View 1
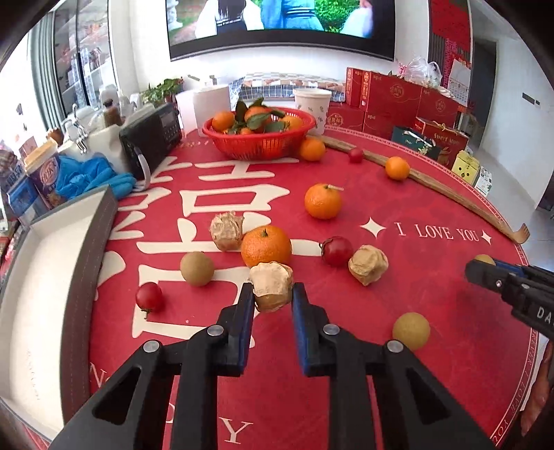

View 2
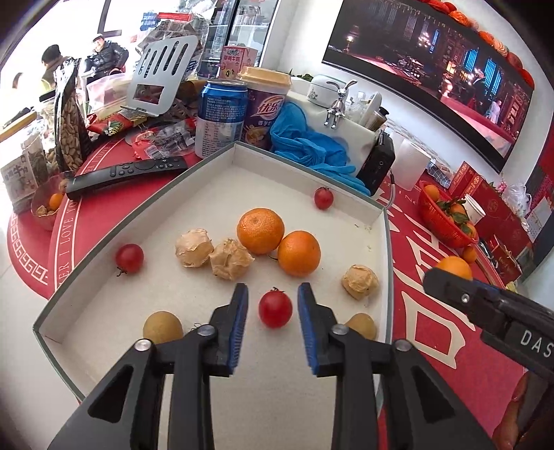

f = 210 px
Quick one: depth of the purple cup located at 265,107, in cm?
25.3 cm

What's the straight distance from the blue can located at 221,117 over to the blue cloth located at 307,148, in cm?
12.2 cm

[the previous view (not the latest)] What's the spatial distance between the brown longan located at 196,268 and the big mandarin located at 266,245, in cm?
5.2 cm

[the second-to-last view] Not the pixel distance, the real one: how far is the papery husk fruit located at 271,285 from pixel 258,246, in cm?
4.0 cm

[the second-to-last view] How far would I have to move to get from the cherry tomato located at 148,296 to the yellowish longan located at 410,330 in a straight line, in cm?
17.7 cm

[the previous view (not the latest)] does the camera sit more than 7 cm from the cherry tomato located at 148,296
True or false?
True

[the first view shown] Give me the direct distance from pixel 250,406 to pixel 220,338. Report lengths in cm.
6.5 cm

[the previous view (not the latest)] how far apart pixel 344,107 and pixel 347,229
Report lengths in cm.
129.7 cm

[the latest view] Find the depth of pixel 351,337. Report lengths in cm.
6.4 cm

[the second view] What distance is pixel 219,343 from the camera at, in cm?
6.9 cm

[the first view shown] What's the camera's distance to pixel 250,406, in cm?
9.6 cm

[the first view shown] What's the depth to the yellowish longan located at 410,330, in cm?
10.3 cm

